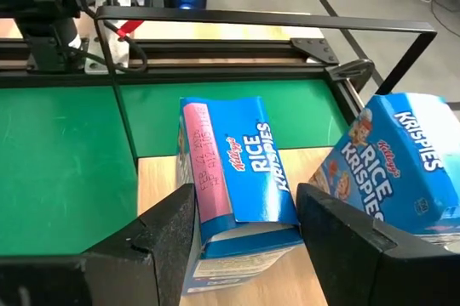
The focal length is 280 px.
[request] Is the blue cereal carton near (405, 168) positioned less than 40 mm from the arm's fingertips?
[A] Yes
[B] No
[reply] B
